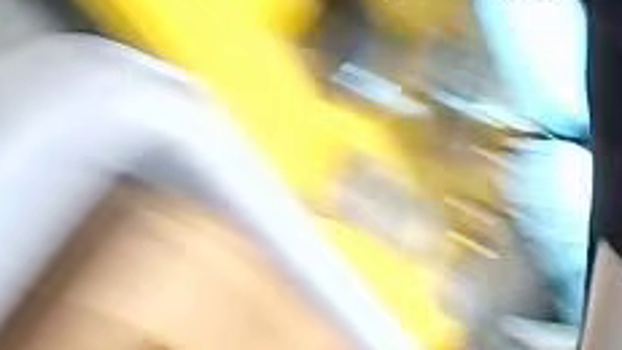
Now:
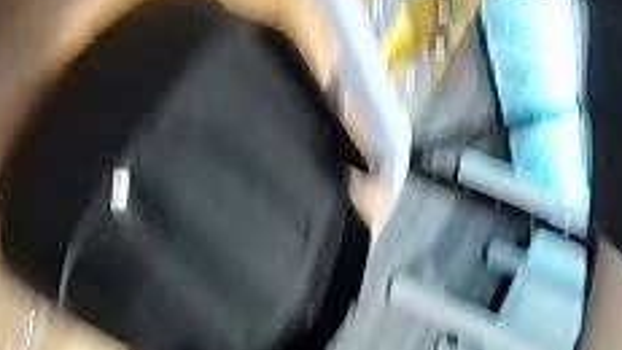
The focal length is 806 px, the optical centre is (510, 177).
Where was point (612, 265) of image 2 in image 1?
on the gripper
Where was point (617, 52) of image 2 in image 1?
on the gripper
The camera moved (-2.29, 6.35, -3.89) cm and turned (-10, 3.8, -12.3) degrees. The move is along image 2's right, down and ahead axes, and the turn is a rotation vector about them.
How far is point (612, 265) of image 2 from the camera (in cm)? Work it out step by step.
In image 1: it moves with the camera, so can't triangulate
Depth ≈ 9.1 cm
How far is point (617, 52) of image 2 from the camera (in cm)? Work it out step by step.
In image 1: it moves with the camera, so can't triangulate
Depth ≈ 7.2 cm
